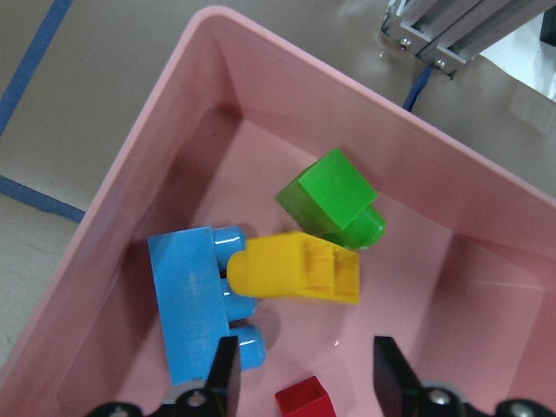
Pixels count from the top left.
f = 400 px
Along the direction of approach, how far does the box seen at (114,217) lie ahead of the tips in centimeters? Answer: About 4.0 centimetres
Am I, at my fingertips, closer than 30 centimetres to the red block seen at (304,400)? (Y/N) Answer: Y
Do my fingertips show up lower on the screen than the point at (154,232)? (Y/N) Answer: Y
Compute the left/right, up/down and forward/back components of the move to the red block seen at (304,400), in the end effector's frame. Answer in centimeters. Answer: 0.2 centimetres right; 7.3 centimetres down; 8.6 centimetres forward
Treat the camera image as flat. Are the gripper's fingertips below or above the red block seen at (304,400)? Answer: Above
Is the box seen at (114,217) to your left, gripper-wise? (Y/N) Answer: Y
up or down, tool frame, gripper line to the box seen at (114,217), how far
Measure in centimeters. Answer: 5.0 centimetres up
